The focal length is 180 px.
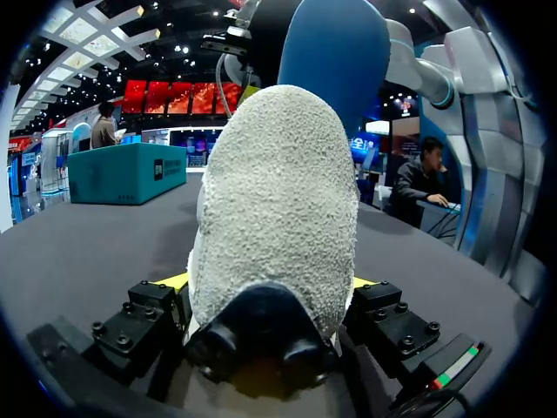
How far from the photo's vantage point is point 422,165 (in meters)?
1.052

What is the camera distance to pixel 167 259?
16.7 centimetres

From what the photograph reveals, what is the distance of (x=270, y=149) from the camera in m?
0.065

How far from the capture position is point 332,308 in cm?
5.9

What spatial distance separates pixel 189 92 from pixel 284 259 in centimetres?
584.1

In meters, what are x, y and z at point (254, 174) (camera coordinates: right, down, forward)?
(-0.006, -0.012, 0.063)

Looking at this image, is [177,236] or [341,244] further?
[177,236]

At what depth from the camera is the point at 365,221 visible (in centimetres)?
34.9

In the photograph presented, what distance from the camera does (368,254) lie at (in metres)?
0.211

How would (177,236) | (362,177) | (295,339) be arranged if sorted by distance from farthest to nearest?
(362,177) > (177,236) > (295,339)

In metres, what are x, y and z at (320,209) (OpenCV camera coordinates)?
(0.016, 0.000, 0.062)

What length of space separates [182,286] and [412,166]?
1.587 meters

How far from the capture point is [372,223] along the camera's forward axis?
1.127 ft

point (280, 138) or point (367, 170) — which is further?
point (367, 170)

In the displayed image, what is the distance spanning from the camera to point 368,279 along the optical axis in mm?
158

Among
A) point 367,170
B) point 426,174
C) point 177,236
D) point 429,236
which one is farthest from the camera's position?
point 367,170

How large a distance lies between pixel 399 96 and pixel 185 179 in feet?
17.010

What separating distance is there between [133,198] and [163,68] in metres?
6.019

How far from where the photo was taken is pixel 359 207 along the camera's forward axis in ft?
1.541

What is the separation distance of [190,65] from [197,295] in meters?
6.121

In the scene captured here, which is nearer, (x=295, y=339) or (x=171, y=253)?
(x=295, y=339)

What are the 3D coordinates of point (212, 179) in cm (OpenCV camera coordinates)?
(-2.2, -1.1, 6.5)

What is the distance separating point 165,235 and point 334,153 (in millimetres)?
238
